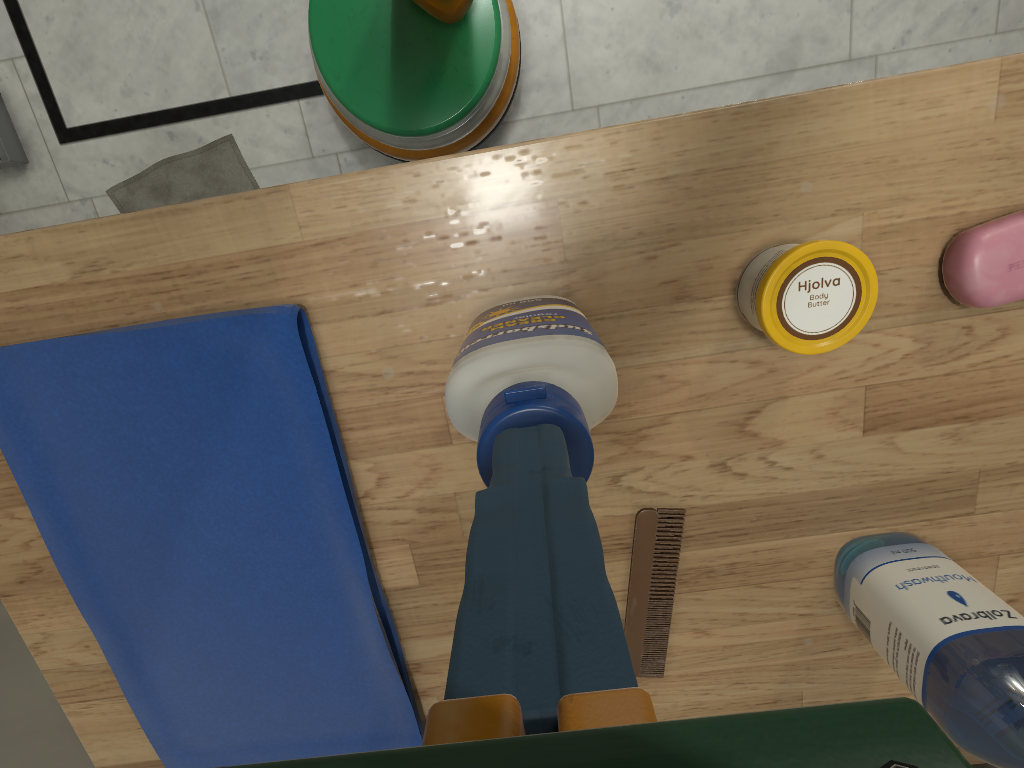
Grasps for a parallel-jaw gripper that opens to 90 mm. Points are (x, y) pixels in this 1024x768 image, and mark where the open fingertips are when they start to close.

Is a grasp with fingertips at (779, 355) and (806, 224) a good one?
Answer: Yes

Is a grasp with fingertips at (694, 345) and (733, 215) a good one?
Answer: No

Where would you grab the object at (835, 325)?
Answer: [[766, 354], [822, 223]]

